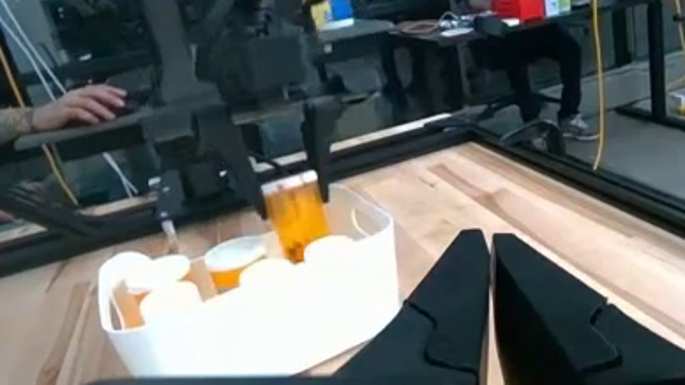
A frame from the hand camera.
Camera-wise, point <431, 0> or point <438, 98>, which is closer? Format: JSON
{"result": "point <438, 98>"}
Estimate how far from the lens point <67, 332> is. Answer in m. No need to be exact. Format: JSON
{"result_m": 0.6}
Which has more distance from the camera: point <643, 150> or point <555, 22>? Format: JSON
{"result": "point <643, 150>"}
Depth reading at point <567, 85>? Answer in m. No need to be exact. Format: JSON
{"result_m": 2.9}
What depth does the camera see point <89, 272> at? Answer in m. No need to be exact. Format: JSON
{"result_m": 0.7}
